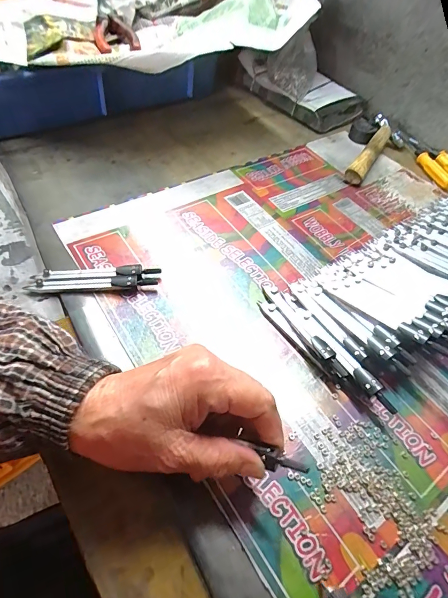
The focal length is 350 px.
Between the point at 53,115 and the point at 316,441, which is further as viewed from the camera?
the point at 53,115

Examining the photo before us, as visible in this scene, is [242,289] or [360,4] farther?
[360,4]

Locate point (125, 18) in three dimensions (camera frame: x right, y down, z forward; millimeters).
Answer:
(-134, -380, 469)

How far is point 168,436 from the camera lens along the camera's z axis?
7.03 inches

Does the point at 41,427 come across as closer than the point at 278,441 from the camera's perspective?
Yes

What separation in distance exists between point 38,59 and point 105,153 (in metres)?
0.119

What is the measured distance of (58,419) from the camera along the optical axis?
0.175 meters

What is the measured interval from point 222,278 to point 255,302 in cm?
4.1

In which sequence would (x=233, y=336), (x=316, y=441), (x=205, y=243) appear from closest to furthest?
(x=316, y=441) → (x=233, y=336) → (x=205, y=243)

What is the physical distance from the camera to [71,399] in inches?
7.05

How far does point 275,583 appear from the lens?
204 millimetres

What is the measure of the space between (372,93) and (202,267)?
1.472 feet

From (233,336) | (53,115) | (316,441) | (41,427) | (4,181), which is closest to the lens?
(41,427)

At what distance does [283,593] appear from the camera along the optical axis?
0.201 meters

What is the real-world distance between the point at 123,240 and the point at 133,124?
25.0 cm

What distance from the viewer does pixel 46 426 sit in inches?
6.94

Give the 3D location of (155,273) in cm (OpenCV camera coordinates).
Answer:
(-6.7, -2.5, 33.6)

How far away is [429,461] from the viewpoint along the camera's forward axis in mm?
256

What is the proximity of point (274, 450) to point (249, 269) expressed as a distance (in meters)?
0.193

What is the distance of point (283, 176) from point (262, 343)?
25.8 centimetres

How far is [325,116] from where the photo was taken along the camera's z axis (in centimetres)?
52.5

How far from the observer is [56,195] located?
0.387 m

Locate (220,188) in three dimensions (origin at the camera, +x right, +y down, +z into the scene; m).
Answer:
(-0.004, -0.139, 0.434)
